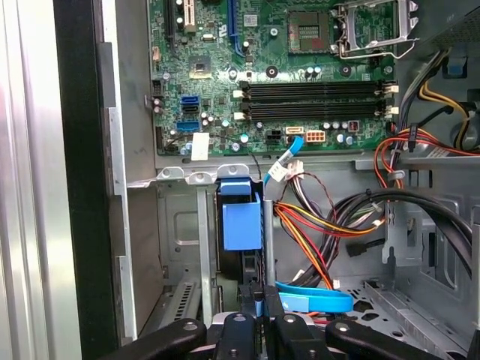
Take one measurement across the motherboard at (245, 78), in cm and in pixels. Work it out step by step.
True size ≈ 24.2 cm
Edges: (151, 78), (394, 78)
Size in pixels = 394 - 151 = 243 px
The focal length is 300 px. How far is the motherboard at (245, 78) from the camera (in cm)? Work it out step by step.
Distance from the camera = focal length · true size / size in pixels = 300 · 24.2 / 243 = 29.9 cm
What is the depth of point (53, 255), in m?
0.32
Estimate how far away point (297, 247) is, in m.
0.32
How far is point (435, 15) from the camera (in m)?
0.25
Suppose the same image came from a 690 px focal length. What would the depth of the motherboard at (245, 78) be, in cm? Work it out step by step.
Distance from the camera = focal length · true size / size in pixels = 690 · 24.2 / 243 = 68.7 cm
